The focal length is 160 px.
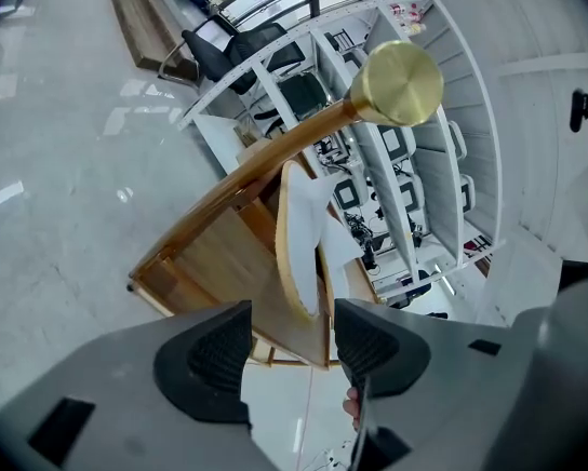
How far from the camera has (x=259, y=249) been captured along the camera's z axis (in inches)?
19.17

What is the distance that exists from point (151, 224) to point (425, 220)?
223.1cm

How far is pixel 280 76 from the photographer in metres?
0.836

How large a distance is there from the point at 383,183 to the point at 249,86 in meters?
1.262

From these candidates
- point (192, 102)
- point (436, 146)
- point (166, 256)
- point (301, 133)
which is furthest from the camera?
point (192, 102)

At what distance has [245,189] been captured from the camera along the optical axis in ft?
0.433

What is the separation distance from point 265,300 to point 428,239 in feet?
6.176

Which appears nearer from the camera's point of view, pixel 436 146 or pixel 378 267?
pixel 436 146

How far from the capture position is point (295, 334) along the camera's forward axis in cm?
46.6

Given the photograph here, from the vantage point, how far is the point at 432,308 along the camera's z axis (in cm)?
370.4

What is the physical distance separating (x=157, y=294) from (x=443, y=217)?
186.2 cm

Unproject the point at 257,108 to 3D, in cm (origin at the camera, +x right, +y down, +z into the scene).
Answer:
(-31.8, -109.7, 116.8)

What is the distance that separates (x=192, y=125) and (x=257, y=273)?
48.66 inches

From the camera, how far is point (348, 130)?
3.942ft

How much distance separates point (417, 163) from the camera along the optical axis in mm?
1150

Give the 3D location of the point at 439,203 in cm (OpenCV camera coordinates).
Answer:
(121.6, -24.6, 108.8)

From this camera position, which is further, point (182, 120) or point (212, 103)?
point (212, 103)

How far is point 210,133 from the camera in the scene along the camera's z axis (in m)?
0.844

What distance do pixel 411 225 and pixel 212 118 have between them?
5.743 feet

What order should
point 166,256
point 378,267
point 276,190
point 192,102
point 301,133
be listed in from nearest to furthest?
point 301,133 → point 276,190 → point 166,256 → point 192,102 → point 378,267

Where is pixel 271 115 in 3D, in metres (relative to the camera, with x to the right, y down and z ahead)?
(-0.191, -1.022, 1.178)

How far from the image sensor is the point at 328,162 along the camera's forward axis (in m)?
1.080
